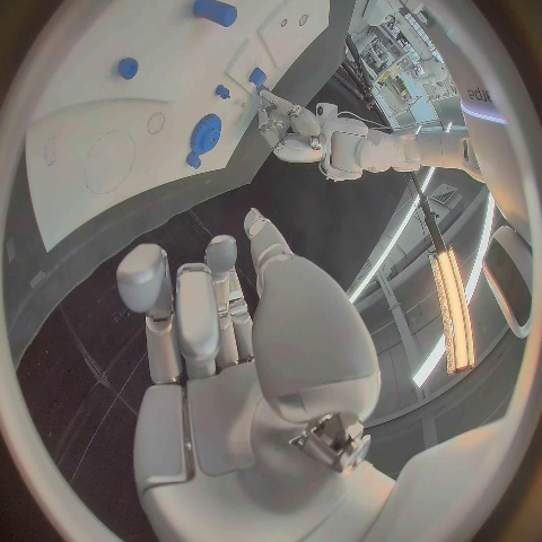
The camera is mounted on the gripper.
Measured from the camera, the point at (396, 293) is 219.3 centimeters away.
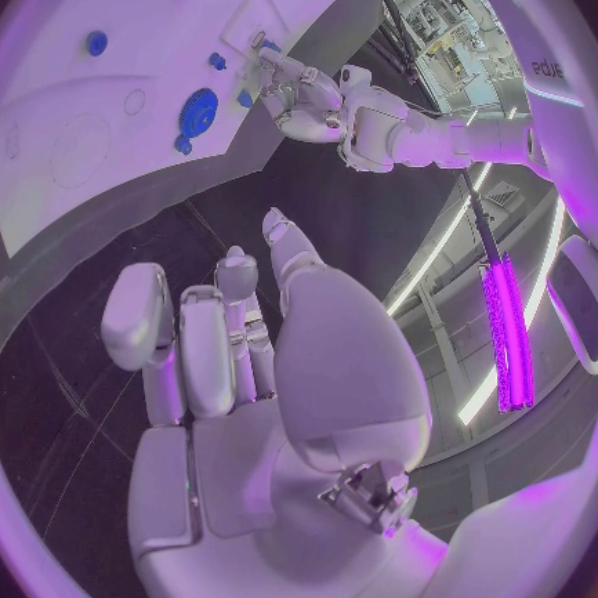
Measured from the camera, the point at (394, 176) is 104.9 centimeters away.
